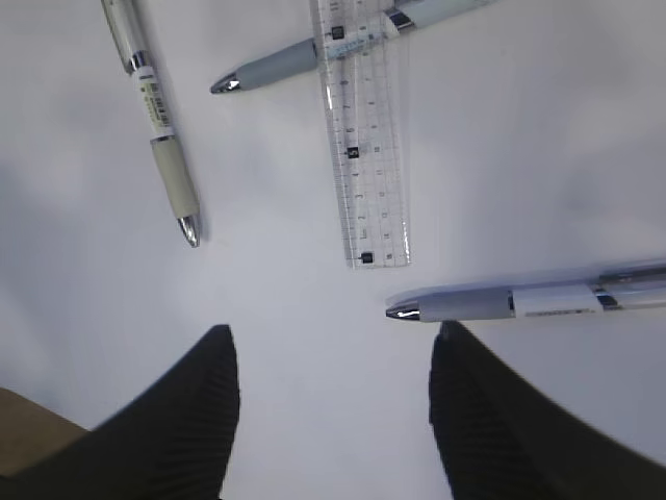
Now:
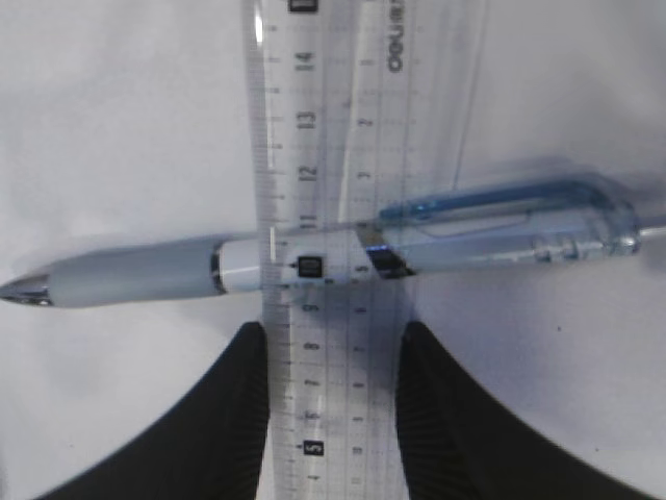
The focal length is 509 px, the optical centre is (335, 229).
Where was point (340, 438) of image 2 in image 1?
[391, 145]
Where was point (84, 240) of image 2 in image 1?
[249, 56]
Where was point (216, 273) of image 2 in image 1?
[315, 49]
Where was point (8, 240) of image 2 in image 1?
[213, 65]
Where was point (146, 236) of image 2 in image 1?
[279, 46]
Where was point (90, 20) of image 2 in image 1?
out of view
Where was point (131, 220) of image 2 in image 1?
[271, 38]
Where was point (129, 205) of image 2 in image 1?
[270, 30]
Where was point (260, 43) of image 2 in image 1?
out of view
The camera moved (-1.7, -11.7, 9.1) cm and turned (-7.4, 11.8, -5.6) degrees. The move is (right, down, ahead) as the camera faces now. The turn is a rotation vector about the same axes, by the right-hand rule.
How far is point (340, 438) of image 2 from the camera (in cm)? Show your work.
Match in image 1: (391, 145)
Lens distortion: small
Corrected for the turn = (391, 145) rotated by (7.4, -11.8, 5.6) degrees = (297, 77)
Parallax in y = 77 - 438 = -361 px
Pixels from centre = 77 - 229 = -152 px
Depth = (focal length · move down - pixels from centre · move ahead) / parallax = (509 · (-11.7) - (-152) · 9.1) / (-361) = (-5955.3 - (-1383.2)) / (-361) = -4572.1 / (-361) = 12.7 cm
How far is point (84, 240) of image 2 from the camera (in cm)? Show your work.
Match in image 1: (249, 56)
Lens distortion: small
Corrected for the turn = (249, 56) rotated by (7.4, -11.8, 5.6) degrees = (150, -48)
Parallax in y = -48 - 240 = -288 px
Pixels from centre = -48 - 229 = -277 px
Depth = (focal length · move down - pixels from centre · move ahead) / parallax = (509 · (-11.7) - (-277) · 9.1) / (-288) = (-5955.3 - (-2520.7)) / (-288) = -3434.6 / (-288) = 11.9 cm
